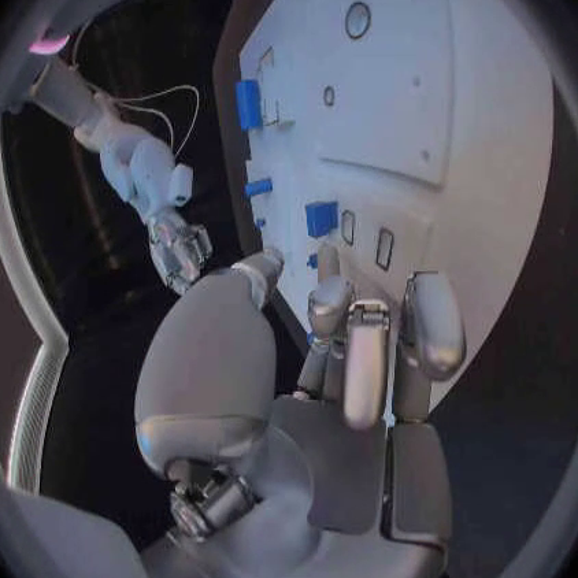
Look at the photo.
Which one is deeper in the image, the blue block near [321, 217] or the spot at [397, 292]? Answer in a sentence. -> Comparing the blue block near [321, 217] and the spot at [397, 292], the more distant object is the blue block near [321, 217].
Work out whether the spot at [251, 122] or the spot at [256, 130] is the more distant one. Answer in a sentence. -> Of the spot at [251, 122] and the spot at [256, 130], the camera is farther from the spot at [256, 130].
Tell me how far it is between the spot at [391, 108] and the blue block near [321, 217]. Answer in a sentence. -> Measured point to point, the spot at [391, 108] and the blue block near [321, 217] are 81 mm apart.
